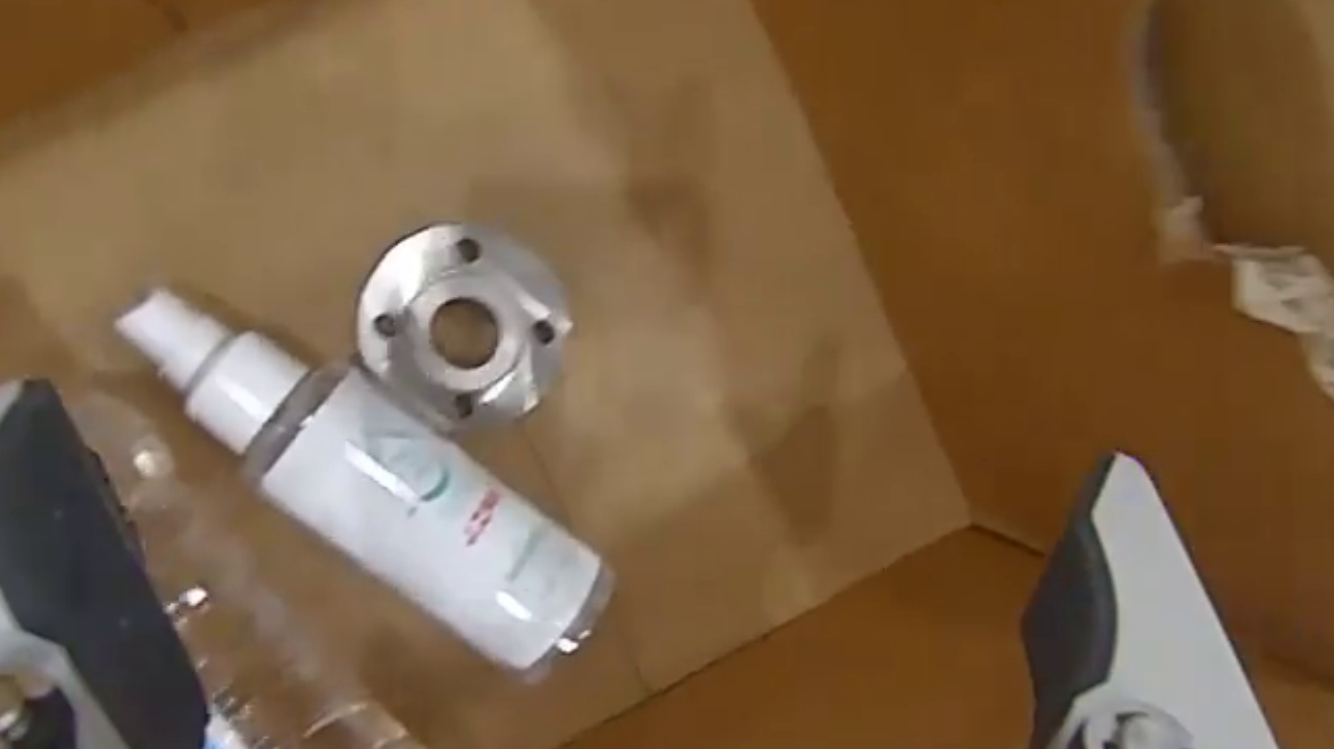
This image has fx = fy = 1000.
1. Would nudging the camera rightward bring the bottle at (327, 448) closer to the middle of the view?
no
2. If an object sitting exactly at the photo's centre swapped places with the bottle at (327, 448), which way would the bottle at (327, 448) move, left or right?
right
